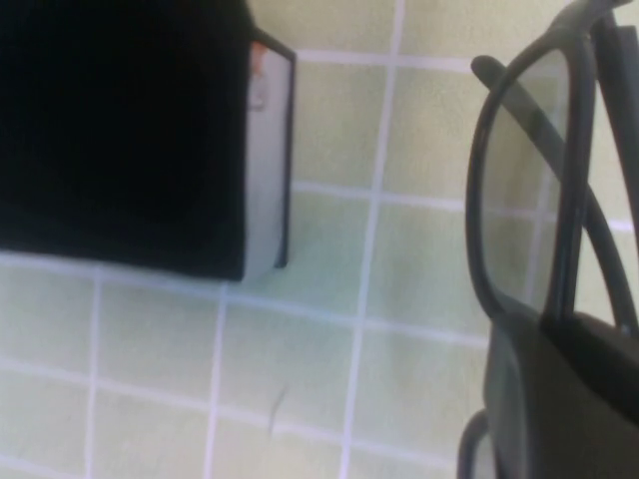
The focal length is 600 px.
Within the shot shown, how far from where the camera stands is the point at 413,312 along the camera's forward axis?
19.2 cm

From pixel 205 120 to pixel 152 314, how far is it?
3.37 inches

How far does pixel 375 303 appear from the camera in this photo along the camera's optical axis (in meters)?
0.196

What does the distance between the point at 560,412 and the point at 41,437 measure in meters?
0.215

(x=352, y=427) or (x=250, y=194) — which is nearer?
(x=250, y=194)

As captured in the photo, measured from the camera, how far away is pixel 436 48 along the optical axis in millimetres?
177

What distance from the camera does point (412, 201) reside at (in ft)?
0.614

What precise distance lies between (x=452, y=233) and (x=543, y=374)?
100 millimetres

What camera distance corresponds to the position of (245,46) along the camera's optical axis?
0.520ft

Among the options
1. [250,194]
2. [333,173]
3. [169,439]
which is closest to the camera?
[250,194]

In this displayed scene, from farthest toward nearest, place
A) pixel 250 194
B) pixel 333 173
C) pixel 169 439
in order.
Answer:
pixel 169 439 → pixel 333 173 → pixel 250 194

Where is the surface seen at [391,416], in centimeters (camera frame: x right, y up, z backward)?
(2.4, -5.4, -19.9)

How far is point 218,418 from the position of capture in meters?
0.218

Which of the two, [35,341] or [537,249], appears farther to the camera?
[35,341]

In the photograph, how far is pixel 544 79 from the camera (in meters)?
0.172

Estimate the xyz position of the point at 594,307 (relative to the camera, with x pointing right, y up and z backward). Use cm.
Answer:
(8.1, -1.6, -17.8)

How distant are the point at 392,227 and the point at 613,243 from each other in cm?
6.2

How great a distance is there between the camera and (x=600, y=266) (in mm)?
171

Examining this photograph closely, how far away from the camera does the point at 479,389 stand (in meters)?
0.189

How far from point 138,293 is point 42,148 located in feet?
0.203

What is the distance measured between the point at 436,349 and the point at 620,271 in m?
0.057

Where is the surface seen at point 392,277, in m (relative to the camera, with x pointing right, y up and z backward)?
(0.024, -0.008, -0.193)
